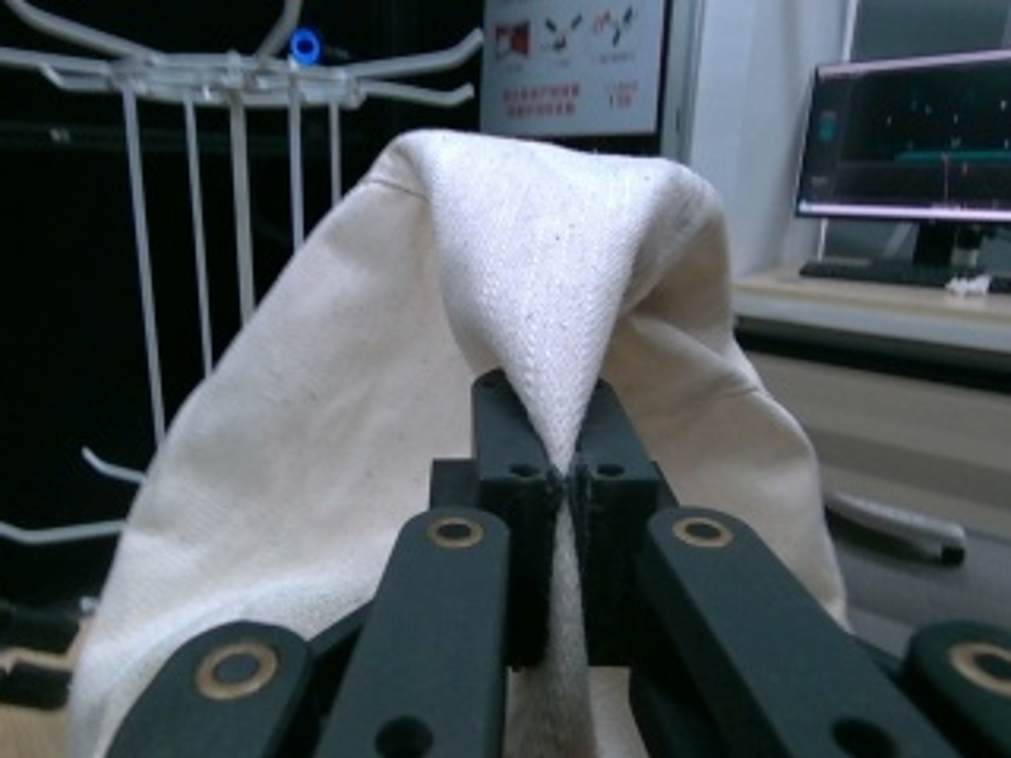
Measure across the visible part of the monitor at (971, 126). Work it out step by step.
Physical span ≈ 32.9 cm
Edges: (971, 55), (971, 222)
Span in pixels = 222 - 55 = 167 px
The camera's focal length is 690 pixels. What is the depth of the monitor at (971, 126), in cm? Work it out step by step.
Depth = focal length * physical span / span in pixels = 690 * 32.9 / 167 = 135.9 cm
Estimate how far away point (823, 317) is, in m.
1.281
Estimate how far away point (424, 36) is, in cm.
164.5
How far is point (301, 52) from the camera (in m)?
1.455
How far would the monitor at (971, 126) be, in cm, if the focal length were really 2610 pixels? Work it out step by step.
Depth = focal length * physical span / span in pixels = 2610 * 32.9 / 167 = 514.2 cm
